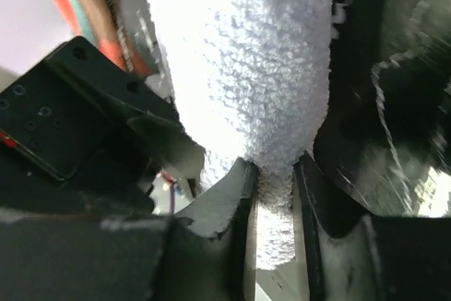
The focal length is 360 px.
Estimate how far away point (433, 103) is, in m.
0.103
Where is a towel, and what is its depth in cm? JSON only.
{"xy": [241, 13], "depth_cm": 9.8}
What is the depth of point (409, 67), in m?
0.103
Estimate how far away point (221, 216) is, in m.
0.079
